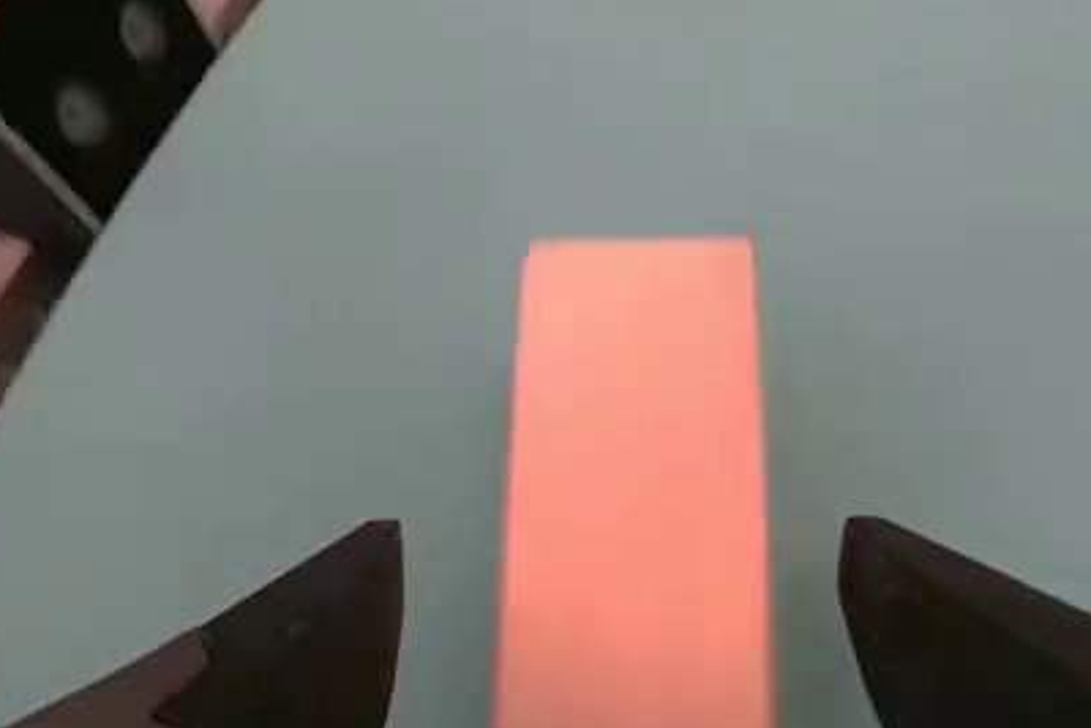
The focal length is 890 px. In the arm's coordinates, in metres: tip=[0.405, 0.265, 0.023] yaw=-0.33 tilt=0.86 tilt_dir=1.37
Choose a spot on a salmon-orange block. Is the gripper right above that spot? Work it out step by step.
Salmon-orange block: at (642, 497)
Spot straight below the gripper: (617, 553)
Gap right in the image ≈ 0.004 m
Gap up in the image ≈ 0.004 m
Image right, in the arm's axes = (cos(yaw), sin(yaw)) = (cos(-0.33), sin(-0.33)) = (0.946, -0.324)
Image up, in the arm's axes = (-sin(yaw), cos(yaw)) = (0.324, 0.946)
Move = gap right × image right + gap up × image up = 0.004 × (0.946, -0.324) + 0.004 × (0.324, 0.946) = (0.005, 0.002) m
New position = tip + move = (0.405, 0.265) + (0.005, 0.002) = (0.410, 0.267) m
Distance to move = √(0.005² + 0.002²) = 0.005 m
Lined up (within 0.02 m)? 0.005 < 0.02, so yes
